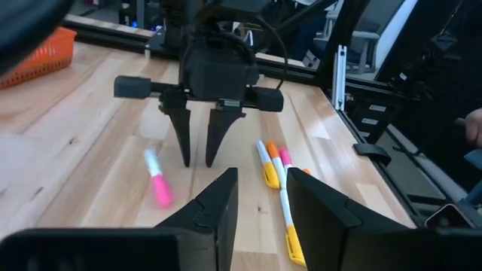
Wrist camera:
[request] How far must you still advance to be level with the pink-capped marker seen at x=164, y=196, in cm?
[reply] Around 11.5 centimetres to go.
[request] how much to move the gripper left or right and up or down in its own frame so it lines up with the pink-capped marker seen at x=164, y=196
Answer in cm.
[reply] It's 9.0 centimetres to the left and 8.4 centimetres down in the gripper's frame.
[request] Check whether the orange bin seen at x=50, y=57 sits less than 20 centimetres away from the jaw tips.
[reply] No.
